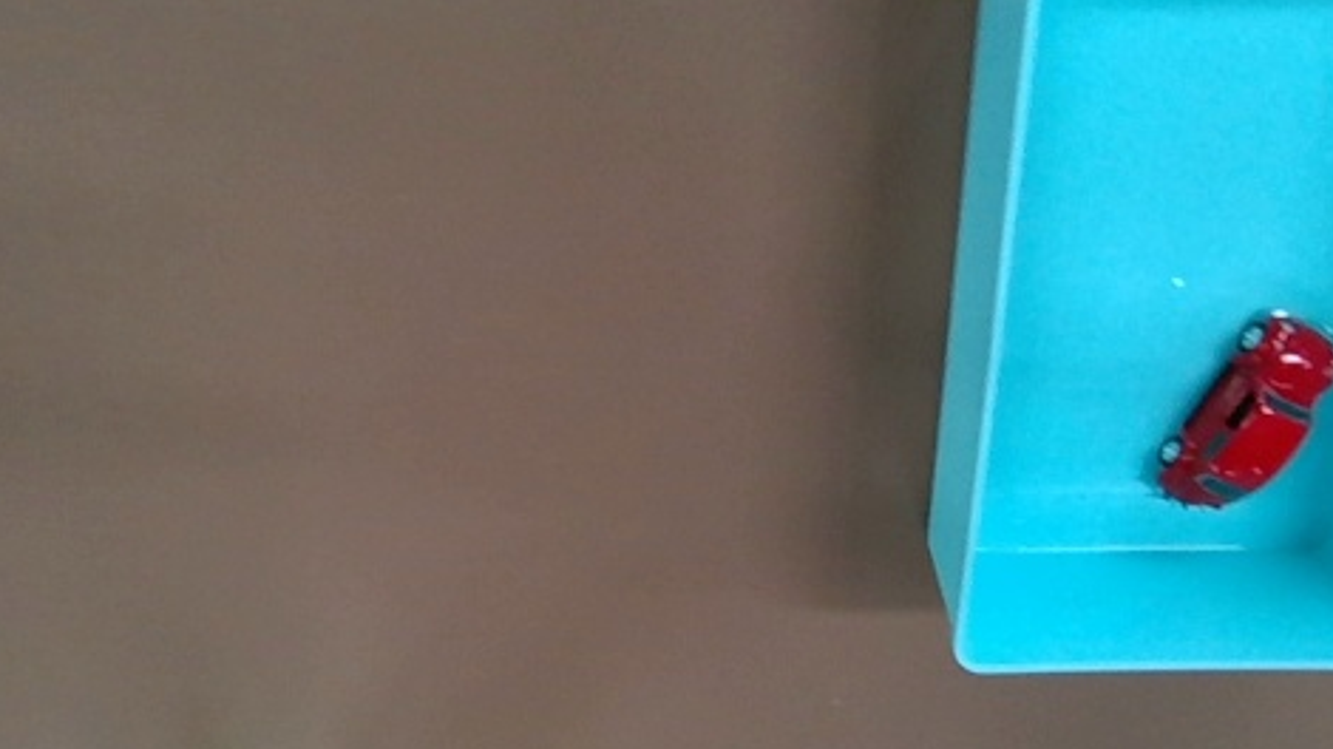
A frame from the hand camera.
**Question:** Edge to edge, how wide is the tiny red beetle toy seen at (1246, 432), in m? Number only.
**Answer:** 0.049

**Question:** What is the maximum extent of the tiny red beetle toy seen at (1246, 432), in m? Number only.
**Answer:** 0.105

